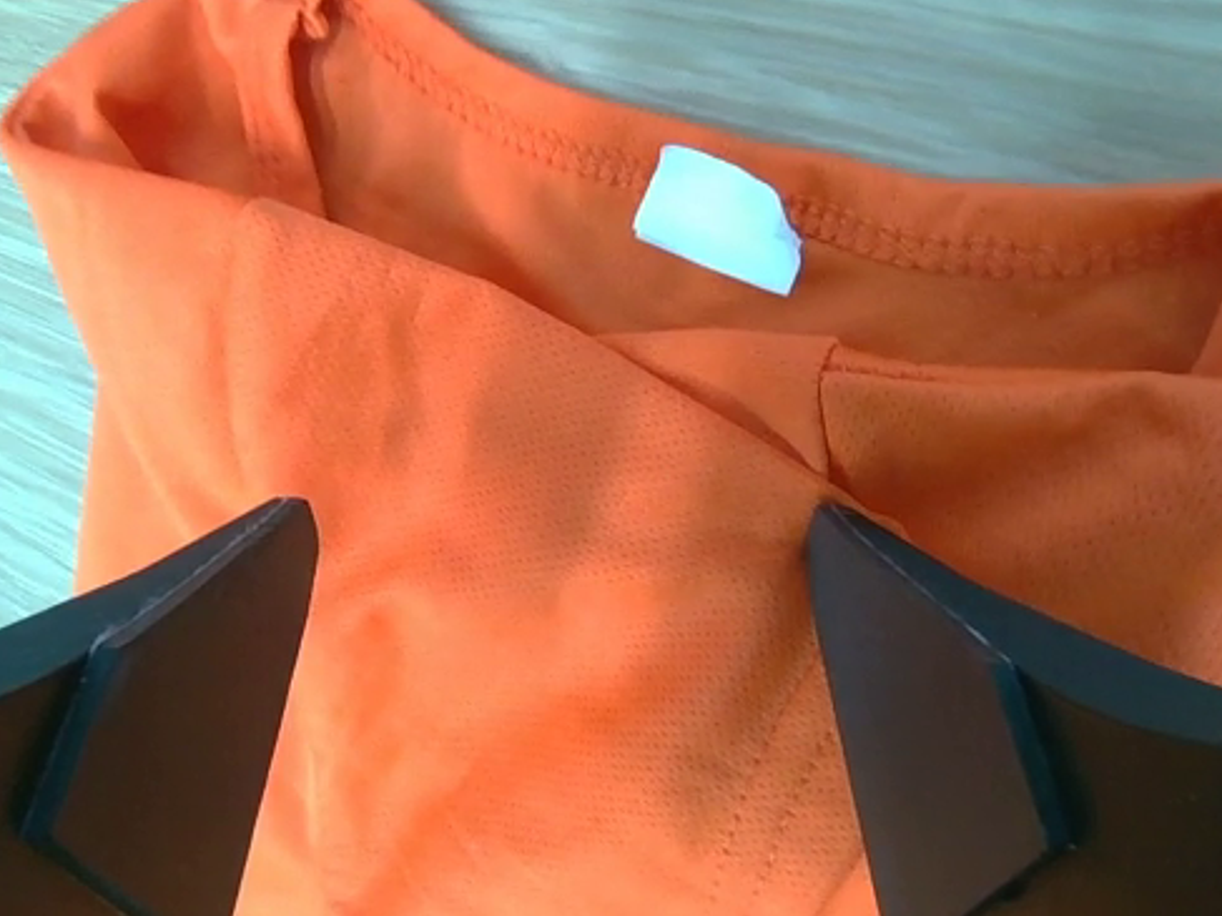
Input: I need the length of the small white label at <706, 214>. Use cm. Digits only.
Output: 2.5
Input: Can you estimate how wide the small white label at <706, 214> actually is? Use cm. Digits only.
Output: 1.4
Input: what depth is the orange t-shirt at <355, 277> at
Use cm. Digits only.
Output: 15.7
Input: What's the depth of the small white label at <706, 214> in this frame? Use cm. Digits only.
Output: 14.7
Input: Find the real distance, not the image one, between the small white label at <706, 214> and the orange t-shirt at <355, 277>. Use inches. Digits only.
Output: 2.2
